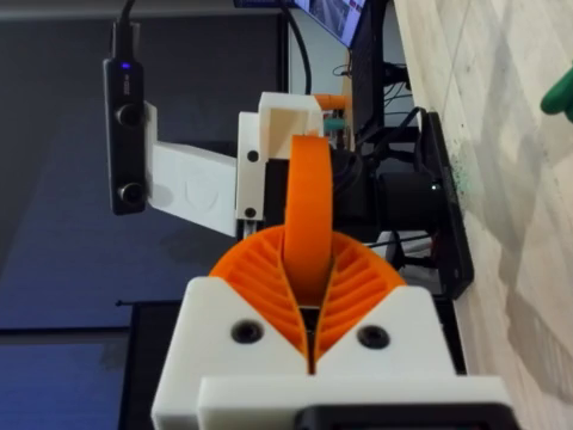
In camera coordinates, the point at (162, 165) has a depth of 0.352 m.
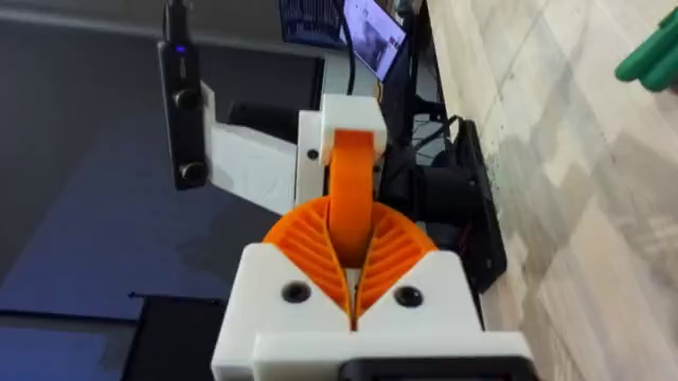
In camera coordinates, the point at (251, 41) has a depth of 3.002 m.
